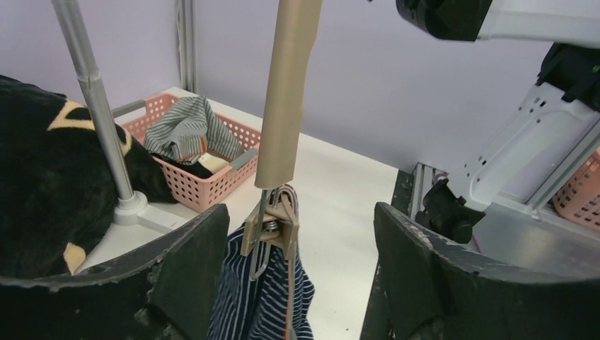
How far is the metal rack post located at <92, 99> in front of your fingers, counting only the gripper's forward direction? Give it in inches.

Around 8.8 in.

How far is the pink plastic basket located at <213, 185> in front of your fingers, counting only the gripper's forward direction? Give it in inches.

Around 9.1 in.

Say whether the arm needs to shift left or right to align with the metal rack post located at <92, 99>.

Left.

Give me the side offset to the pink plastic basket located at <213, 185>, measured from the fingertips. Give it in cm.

15.2 cm left.

